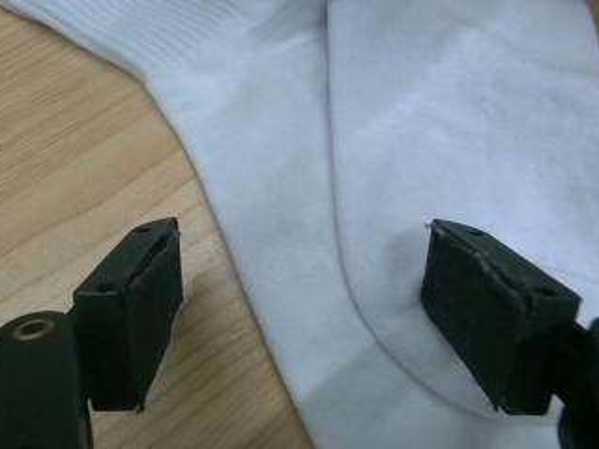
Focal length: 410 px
> What's the distance to the sock at (429,120) from the camera position?
approx. 5.3 inches
> Is the spot at pixel (394,53) more than 3 inches from where the picture was taken? (Y/N)
Y
> How far is the spot at pixel (57,244) to the spot at pixel (483,339)?
approx. 4.3 inches
> Pick the nearer of the spot at pixel (57,244) and the spot at pixel (347,109).
the spot at pixel (57,244)
> Along the viewing direction, how far away is the spot at pixel (294,163)?
approx. 5.0 inches
> I need to know if the spot at pixel (483,339) is closer than 4 inches to the camera. (Y/N)
Y
